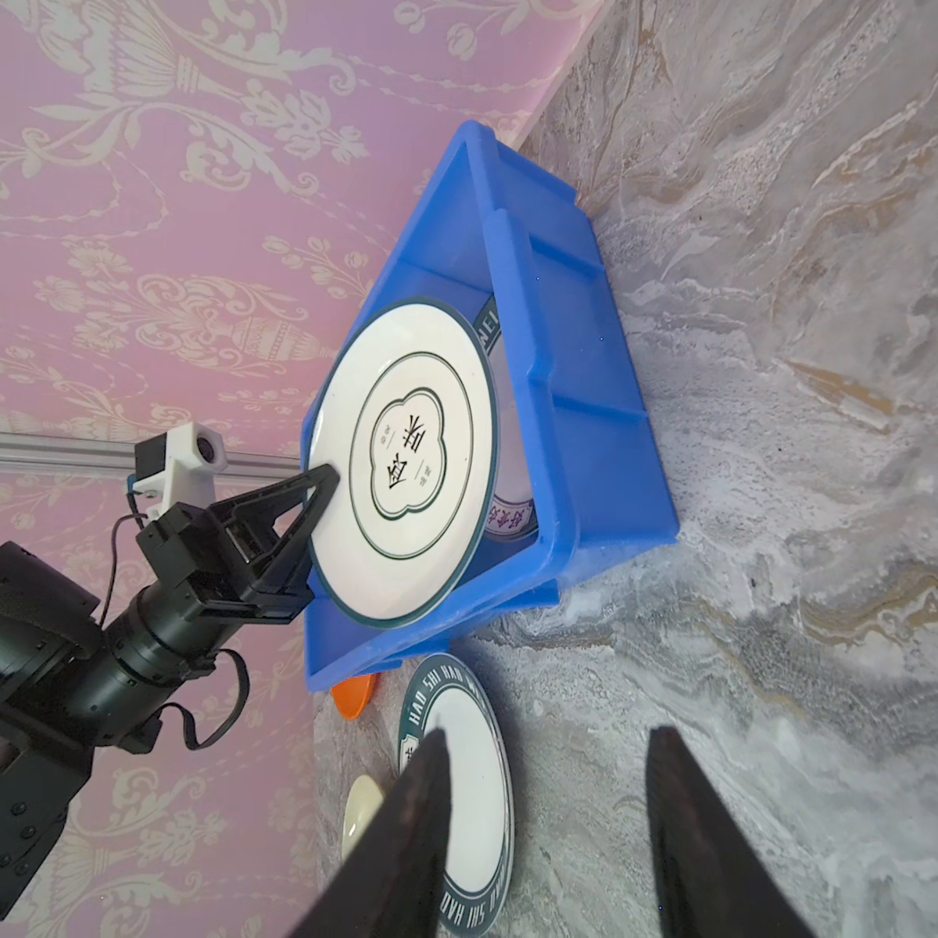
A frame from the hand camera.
remaining end effector advance to the blue bin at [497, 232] (cm) = 22
alignment offset from the tool axis to the blue bin (cm; use signs: + is right and down) = (-2, -6)
sideways offset of the white plate at [403, 431] from fingertips (cm; use signs: + is right) = -8
depth of the white plate at [403, 431] (cm) = 32
